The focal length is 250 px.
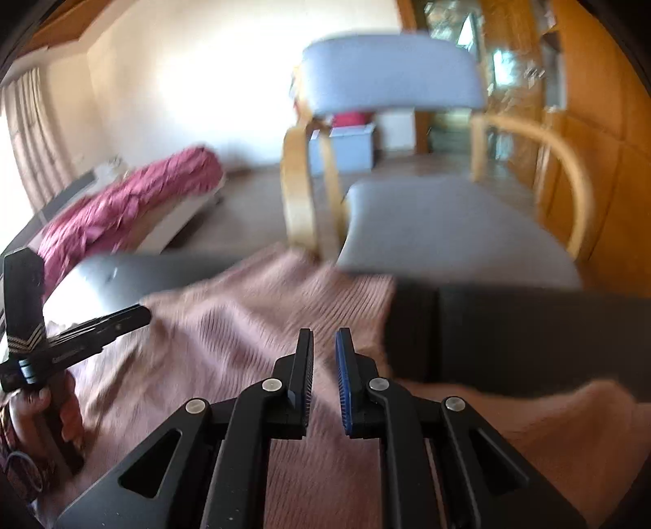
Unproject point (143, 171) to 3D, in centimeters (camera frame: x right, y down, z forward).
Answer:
(-140.9, -79.1, 148.1)

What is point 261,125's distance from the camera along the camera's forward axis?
6.457 feet

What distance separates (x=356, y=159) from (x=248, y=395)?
6.380 feet

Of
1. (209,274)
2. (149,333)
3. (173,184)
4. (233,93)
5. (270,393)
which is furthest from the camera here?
(233,93)

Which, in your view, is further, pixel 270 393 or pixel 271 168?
pixel 271 168

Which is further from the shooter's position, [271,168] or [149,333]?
[271,168]

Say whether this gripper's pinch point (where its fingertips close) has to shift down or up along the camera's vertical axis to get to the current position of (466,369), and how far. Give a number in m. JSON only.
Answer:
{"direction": "down", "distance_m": 0.034}

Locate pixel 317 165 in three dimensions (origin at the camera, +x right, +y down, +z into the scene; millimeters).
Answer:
(-32, -850, 1881)

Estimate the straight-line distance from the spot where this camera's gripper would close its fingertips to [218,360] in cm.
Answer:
9.8

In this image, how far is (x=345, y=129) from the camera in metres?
1.602

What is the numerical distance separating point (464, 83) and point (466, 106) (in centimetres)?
6.6

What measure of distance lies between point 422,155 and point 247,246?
1.701 meters

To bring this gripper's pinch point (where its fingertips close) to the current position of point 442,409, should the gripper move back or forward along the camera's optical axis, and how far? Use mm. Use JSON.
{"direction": "back", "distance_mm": 63}

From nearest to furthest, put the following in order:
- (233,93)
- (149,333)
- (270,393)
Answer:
1. (270,393)
2. (149,333)
3. (233,93)

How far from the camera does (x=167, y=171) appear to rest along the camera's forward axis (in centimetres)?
128.6

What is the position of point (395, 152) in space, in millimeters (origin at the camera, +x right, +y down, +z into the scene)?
(665, -1074, 2006)

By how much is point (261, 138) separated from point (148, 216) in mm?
1393

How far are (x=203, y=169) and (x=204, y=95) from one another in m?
0.995

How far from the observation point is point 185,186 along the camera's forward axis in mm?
1398

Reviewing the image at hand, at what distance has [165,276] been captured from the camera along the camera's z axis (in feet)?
0.992

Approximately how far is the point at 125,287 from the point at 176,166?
4.688 ft

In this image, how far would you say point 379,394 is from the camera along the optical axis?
0.074 metres

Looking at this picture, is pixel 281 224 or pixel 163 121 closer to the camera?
pixel 281 224

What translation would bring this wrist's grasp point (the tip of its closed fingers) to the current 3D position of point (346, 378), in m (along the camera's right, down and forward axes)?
(0.008, 0.002, -0.044)

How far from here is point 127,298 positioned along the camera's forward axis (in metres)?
0.289

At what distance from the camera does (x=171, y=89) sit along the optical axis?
1640mm

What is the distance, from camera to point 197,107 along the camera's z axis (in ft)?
5.948
